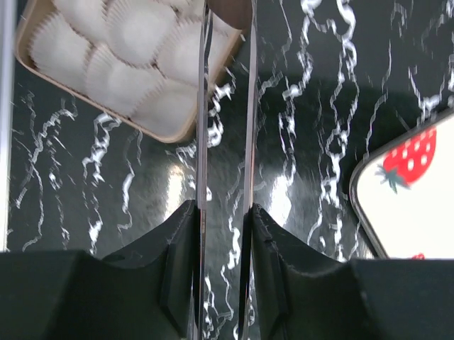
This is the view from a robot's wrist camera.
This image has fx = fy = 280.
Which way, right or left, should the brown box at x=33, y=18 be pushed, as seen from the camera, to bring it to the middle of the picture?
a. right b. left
a.
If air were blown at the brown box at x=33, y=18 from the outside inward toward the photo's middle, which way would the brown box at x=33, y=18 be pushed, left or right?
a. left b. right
b.
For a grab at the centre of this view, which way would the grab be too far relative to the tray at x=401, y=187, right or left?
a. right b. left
b.
